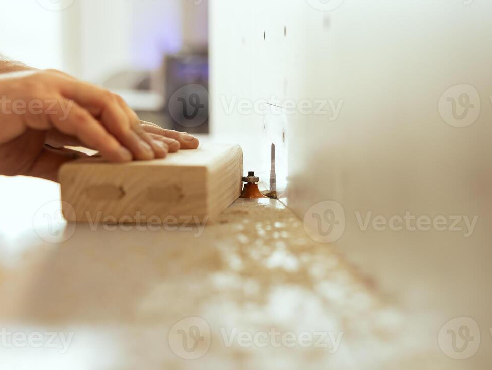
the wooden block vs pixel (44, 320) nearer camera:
pixel (44, 320)
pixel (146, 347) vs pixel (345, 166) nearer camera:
pixel (146, 347)
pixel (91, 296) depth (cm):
51.2
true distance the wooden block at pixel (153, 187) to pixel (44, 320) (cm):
12.8
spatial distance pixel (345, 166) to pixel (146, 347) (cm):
18.5
